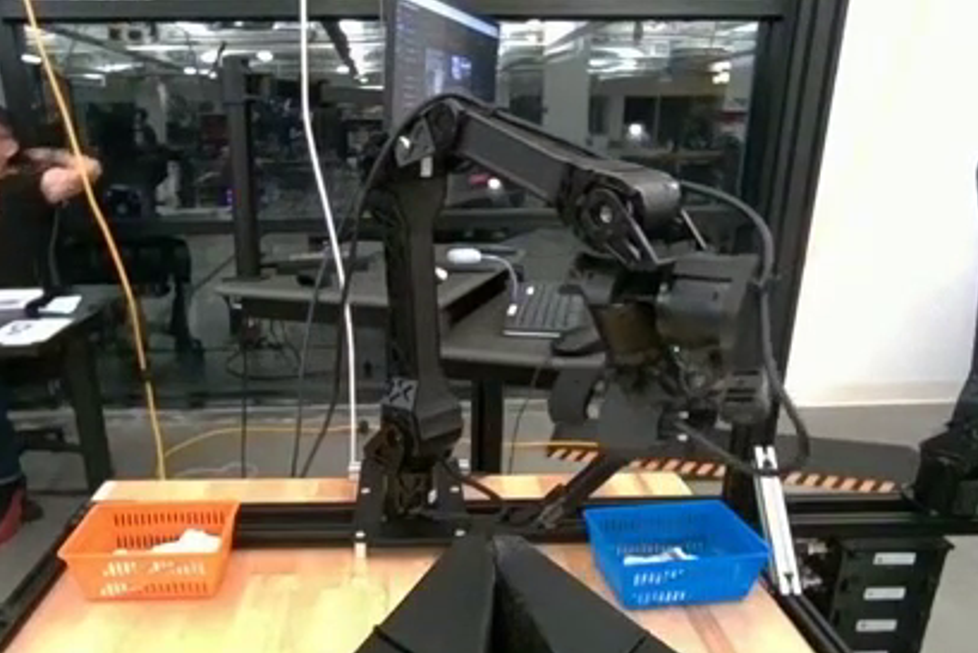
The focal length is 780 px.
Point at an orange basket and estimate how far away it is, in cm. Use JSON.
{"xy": [118, 570], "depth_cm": 74.6}
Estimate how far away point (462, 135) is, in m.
0.685
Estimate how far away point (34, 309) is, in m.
2.162
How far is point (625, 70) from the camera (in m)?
3.152
